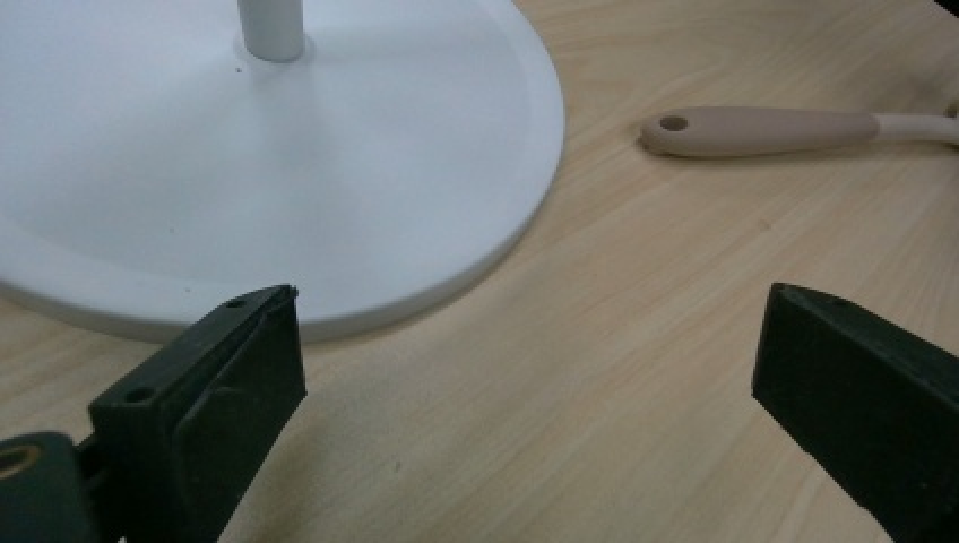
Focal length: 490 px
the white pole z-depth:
6.0 inches
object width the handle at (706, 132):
0.8 inches
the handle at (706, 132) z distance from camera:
8.0 inches
